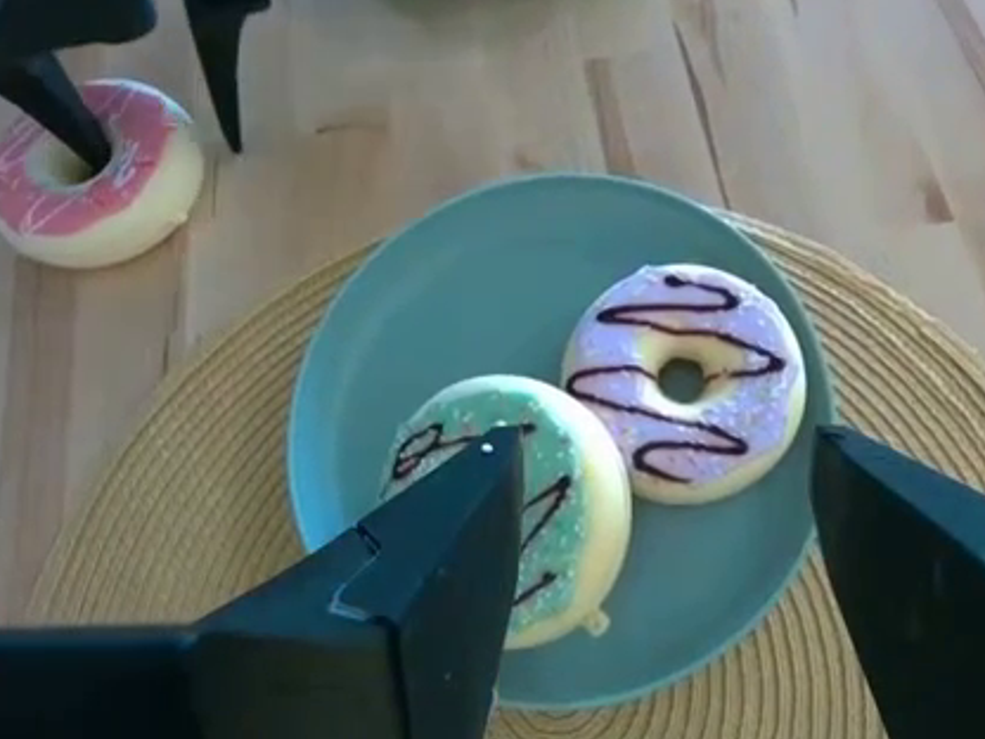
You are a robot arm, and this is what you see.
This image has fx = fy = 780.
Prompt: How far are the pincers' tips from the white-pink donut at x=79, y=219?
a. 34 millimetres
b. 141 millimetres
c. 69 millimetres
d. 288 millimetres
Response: d. 288 millimetres

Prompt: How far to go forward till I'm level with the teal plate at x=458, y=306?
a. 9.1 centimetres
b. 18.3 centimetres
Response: b. 18.3 centimetres

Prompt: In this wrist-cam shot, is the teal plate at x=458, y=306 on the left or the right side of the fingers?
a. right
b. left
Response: b. left

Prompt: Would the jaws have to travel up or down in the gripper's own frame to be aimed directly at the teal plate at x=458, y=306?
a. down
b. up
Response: a. down

